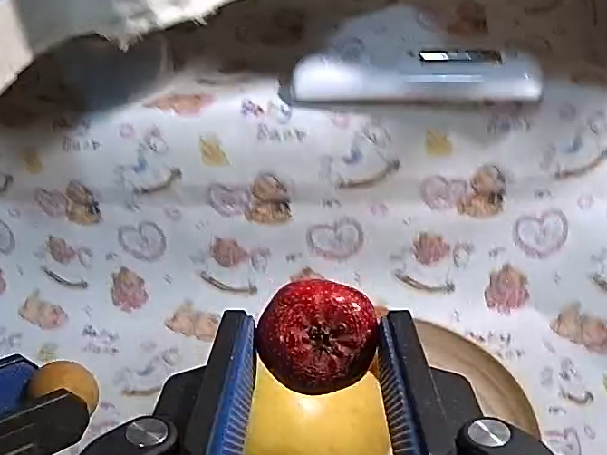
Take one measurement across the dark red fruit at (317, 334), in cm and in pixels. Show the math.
Real size ~ 2.6 cm
Edges: (317, 279), (317, 393)
Apparent size = 393 - 279 = 114 px
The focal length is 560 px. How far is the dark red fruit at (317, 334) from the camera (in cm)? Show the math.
Depth = focal length * real size / apparent size = 560 * 2.6 / 114 = 12.8 cm
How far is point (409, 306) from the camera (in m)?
0.355
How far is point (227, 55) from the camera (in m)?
0.397
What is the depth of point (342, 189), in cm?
33.3
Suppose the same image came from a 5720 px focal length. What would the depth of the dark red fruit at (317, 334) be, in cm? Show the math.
Depth = focal length * real size / apparent size = 5720 * 2.6 / 114 = 130.5 cm
